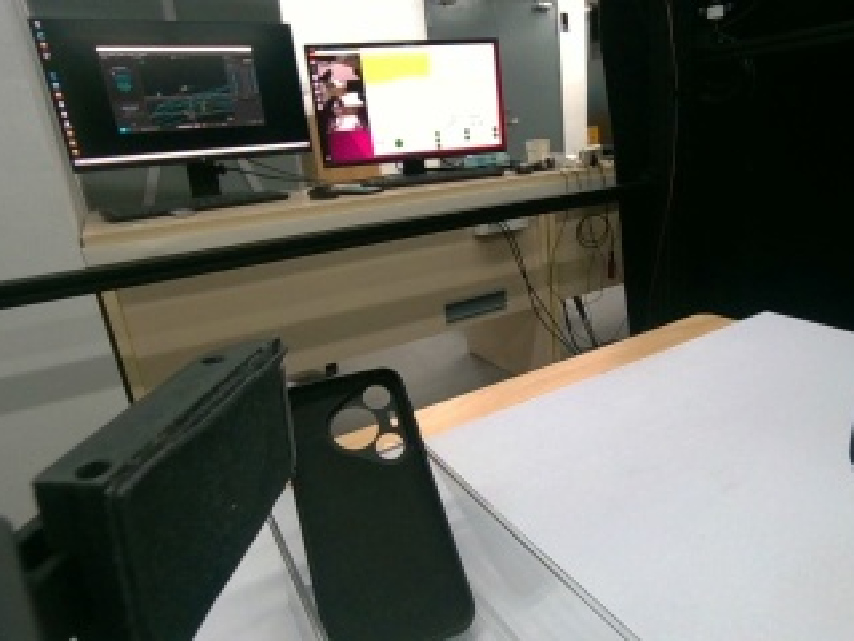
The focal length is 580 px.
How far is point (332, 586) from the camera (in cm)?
30.5
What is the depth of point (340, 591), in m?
0.305
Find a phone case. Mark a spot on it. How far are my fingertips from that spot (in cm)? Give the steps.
Where the fingertips would meet: at (558, 357), depth ≈ 11.4 cm
Phone case: at (382, 556), depth ≈ 31.8 cm
Forward = object depth - fingertip depth = 31.8 - 11.4 = 20.4 cm
Right of the fingertips ≈ -7.9 cm
Down from the fingertips ≈ 12.3 cm
Total distance = sqrt(forward^2 + right^2 + down^2) = sqrt(20.4^2 + (-7.9)^2 + 12.3^2) = 25.1 cm
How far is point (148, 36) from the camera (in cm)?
149.2
